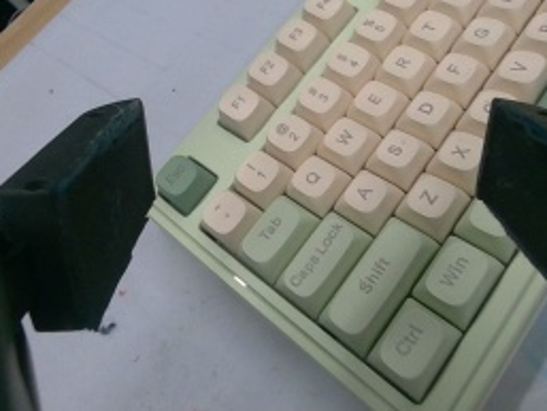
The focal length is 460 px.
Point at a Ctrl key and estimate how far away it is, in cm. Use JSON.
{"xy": [416, 346], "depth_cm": 12.7}
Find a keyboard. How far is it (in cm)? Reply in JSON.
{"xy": [535, 3], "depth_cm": 17.2}
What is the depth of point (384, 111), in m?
0.167
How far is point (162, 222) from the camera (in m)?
0.182
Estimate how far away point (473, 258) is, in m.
0.132
